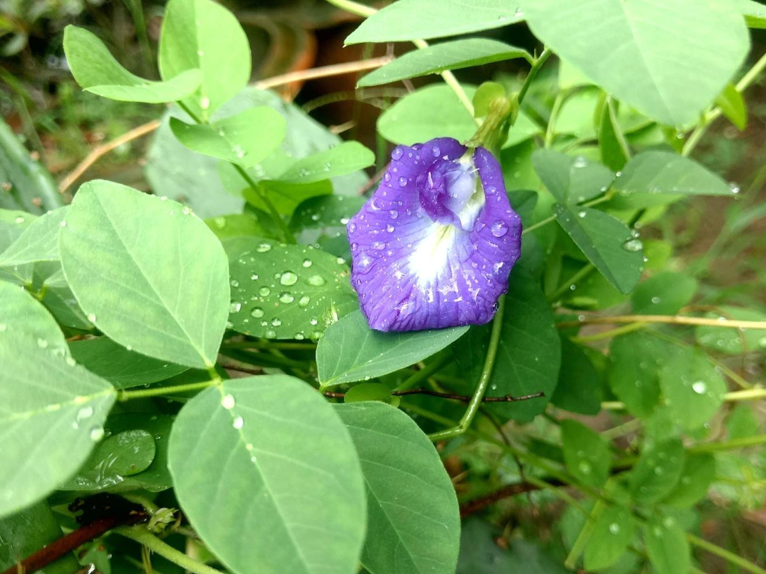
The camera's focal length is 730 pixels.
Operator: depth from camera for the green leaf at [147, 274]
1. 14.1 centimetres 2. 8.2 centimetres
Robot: 1
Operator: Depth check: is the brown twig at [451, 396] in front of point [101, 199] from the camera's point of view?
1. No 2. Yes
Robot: 1
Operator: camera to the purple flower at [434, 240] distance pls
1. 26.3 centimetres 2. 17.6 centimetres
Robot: 2
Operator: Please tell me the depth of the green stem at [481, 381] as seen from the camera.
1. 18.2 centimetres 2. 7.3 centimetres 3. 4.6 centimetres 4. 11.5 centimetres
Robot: 1
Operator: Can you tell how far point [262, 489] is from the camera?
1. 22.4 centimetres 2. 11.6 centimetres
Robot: 2
